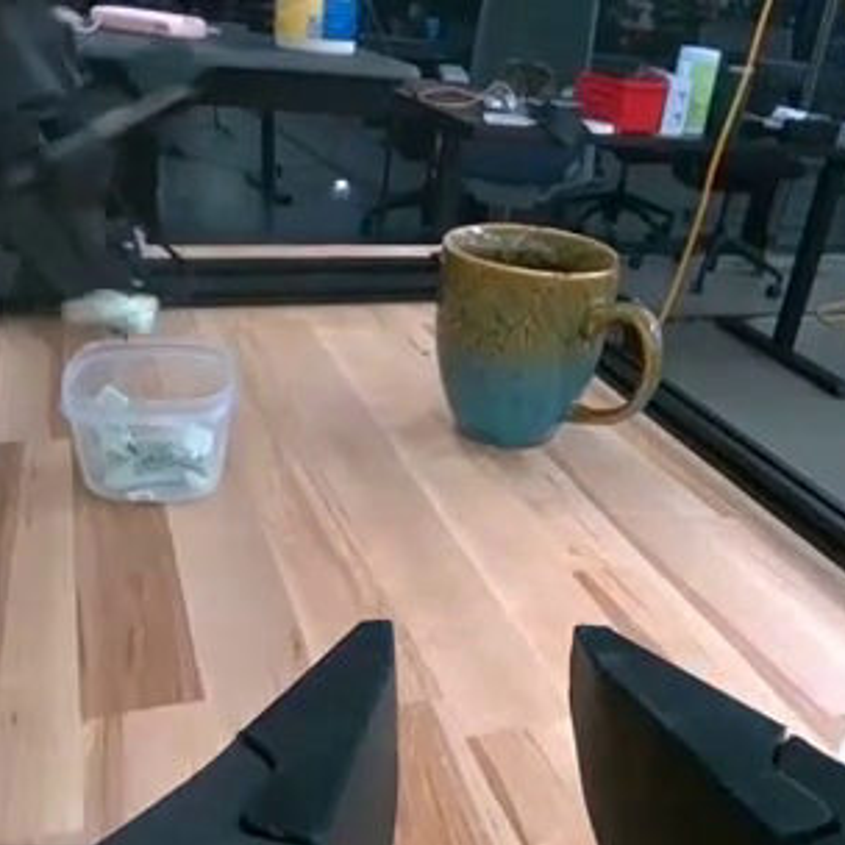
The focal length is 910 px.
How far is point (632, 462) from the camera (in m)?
0.536
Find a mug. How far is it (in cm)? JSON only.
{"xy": [535, 309], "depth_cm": 47.9}
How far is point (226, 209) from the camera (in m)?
3.603
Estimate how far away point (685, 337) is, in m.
3.366
